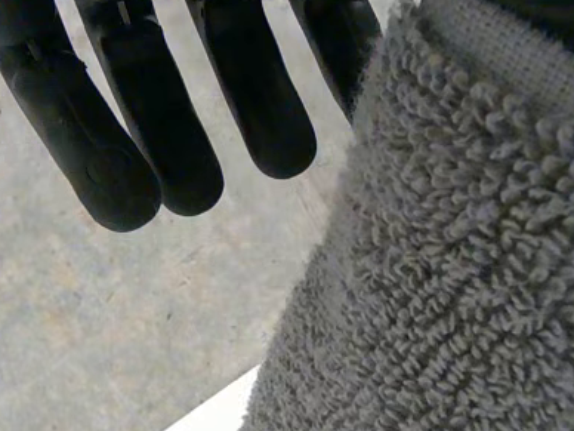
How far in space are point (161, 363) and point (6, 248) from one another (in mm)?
198

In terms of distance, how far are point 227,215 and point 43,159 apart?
200 mm

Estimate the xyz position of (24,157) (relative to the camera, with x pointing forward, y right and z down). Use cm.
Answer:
(59.4, -27.0, -5.9)

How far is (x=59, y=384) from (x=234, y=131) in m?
0.326

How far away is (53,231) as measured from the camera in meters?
0.597

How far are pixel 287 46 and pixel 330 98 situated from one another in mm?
79

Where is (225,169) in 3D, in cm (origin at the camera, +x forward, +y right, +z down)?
(65.4, -6.9, -5.1)

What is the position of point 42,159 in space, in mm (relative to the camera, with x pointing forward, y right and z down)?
(600, -254, -58)

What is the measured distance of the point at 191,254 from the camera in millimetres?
635

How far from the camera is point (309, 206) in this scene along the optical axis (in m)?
0.678

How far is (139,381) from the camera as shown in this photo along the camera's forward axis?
1.993 ft

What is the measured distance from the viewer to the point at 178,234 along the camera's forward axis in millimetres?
632

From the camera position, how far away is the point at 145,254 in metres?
0.621

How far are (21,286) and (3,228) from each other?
0.200ft

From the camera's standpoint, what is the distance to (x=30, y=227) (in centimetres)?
59.1

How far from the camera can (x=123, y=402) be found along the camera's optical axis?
0.601 metres

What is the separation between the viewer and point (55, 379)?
585 mm
